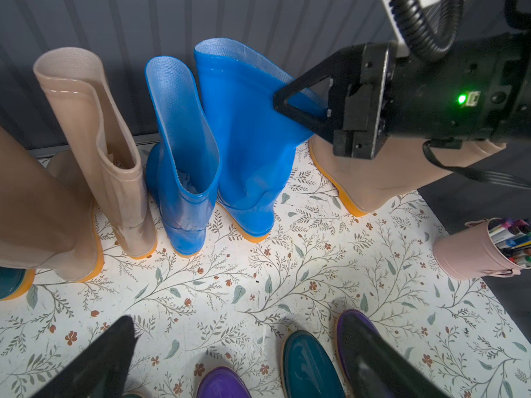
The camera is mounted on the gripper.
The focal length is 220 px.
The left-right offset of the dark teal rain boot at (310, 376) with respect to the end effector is 109mm to the right.
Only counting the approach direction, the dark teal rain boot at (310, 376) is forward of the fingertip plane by 119mm.
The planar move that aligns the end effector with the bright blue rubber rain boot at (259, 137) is 28mm to the right and 30mm up.
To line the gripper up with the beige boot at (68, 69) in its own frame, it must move 95mm up.
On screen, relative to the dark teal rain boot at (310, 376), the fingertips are higher.
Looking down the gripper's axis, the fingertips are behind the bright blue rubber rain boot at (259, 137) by 199mm.
